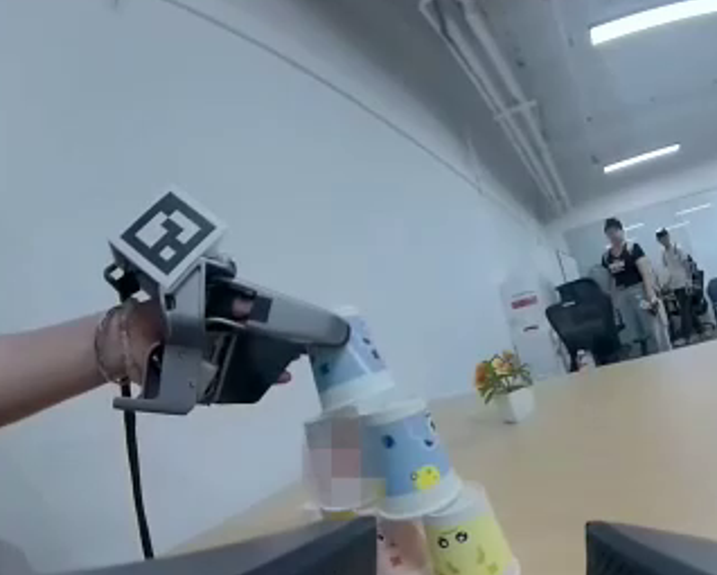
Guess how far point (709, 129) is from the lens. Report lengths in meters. 3.224 m
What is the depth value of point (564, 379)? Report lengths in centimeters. 81.6 cm
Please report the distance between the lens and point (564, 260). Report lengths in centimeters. 408.1 cm
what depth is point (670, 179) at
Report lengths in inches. 141.5 in
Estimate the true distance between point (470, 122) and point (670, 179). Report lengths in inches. 129.7 in
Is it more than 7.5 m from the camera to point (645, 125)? no
